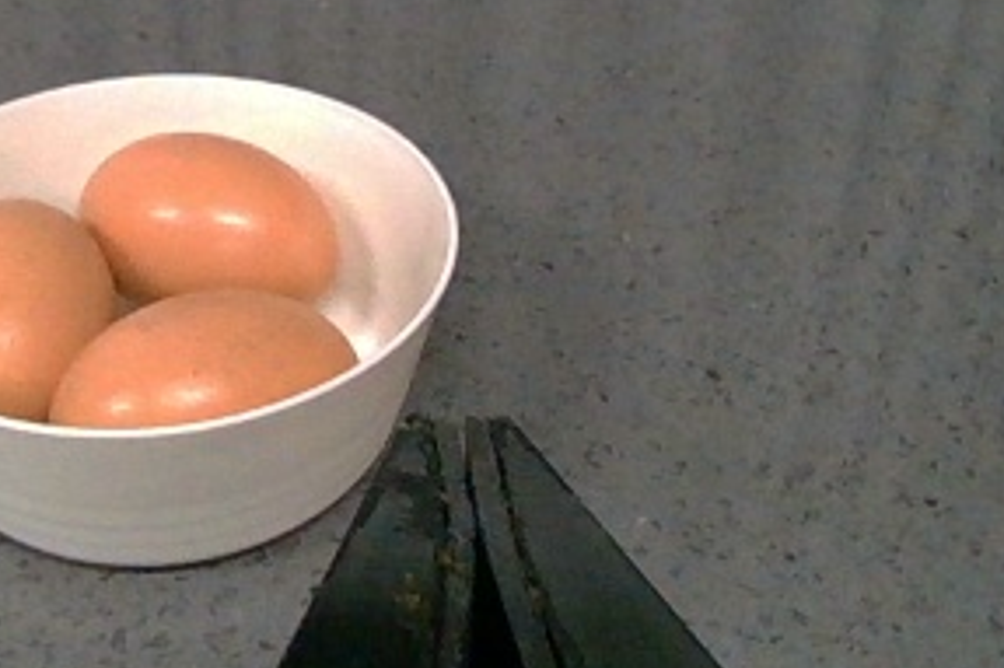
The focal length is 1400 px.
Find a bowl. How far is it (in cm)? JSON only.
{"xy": [194, 491], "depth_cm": 23.0}
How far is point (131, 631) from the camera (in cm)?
24.2
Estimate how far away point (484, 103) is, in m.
0.40
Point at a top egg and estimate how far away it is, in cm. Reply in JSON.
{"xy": [194, 211], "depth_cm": 28.6}
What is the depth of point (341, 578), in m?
0.08
